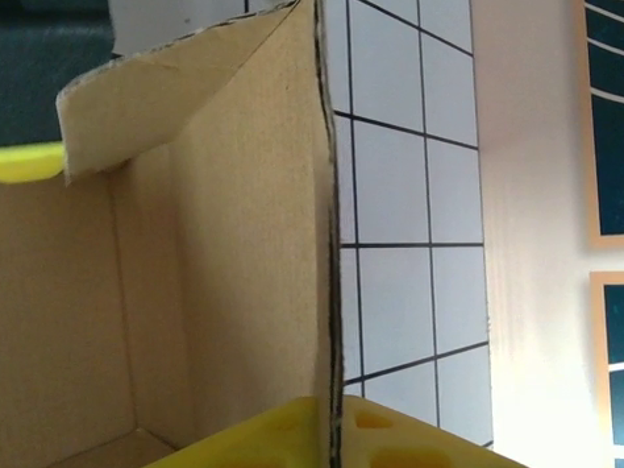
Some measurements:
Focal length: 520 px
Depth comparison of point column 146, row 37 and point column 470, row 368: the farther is point column 470, row 368.
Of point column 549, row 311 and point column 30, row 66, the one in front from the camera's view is point column 30, row 66.
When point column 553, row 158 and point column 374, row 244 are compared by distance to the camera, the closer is point column 374, row 244.
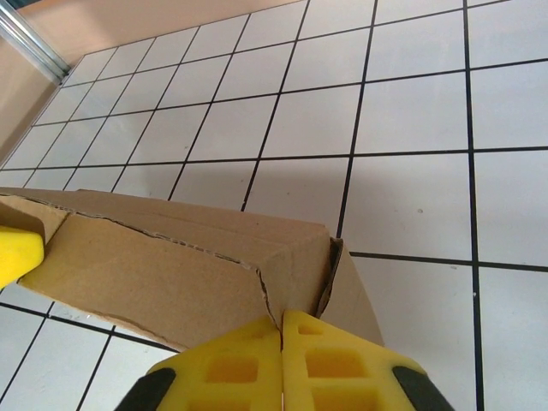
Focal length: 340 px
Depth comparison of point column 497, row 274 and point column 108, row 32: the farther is point column 108, row 32.
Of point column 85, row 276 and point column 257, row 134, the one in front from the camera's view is point column 85, row 276.
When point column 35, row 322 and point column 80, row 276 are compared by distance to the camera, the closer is point column 80, row 276.
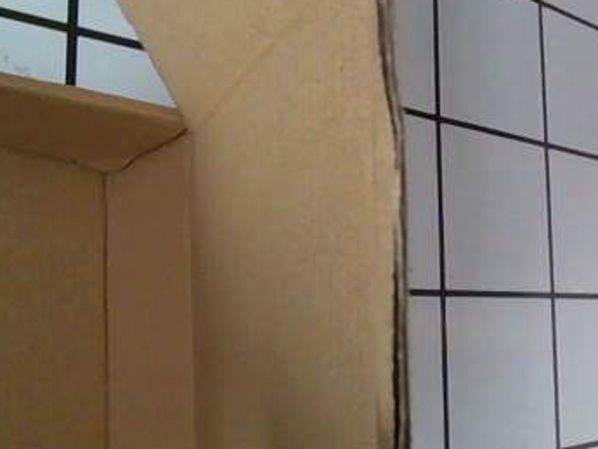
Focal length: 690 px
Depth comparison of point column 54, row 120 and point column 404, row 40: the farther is point column 404, row 40.
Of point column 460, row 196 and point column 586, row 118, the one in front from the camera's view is point column 460, row 196.
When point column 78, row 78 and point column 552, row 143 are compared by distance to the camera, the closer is point column 78, row 78.
